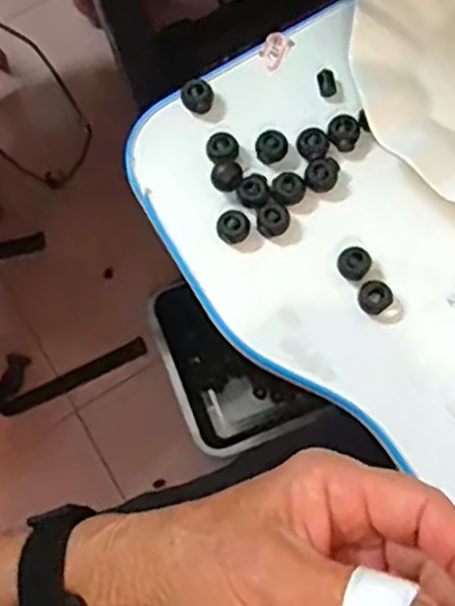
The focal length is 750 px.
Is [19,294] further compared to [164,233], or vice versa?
[19,294]

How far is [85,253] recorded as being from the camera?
1103 millimetres

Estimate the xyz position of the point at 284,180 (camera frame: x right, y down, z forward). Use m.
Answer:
(0.031, -0.066, 0.403)

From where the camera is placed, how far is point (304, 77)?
431 millimetres

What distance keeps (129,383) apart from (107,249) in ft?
0.648

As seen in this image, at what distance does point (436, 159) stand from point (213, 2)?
285 millimetres

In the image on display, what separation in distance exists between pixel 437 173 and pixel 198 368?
1.910 ft

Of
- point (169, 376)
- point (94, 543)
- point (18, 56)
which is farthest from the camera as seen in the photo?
point (18, 56)

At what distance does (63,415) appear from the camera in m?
1.060

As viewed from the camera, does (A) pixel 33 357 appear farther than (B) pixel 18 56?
No

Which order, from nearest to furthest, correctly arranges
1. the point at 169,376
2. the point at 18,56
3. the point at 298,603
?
the point at 298,603 < the point at 169,376 < the point at 18,56

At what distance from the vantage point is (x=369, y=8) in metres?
0.410

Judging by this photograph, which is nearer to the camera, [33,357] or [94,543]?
[94,543]

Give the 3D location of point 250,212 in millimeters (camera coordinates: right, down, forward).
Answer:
(13, -49, 405)

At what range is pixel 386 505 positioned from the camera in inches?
10.75

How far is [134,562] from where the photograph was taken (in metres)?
0.292

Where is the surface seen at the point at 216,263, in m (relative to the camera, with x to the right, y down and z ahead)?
(-0.006, -0.021, 0.407)

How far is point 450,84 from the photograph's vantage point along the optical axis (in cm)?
41.1

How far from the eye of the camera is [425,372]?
38.1 centimetres

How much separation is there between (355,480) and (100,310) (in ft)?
2.774

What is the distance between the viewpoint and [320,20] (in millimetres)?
438

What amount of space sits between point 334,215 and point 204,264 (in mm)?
75

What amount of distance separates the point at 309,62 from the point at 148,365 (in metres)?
0.688
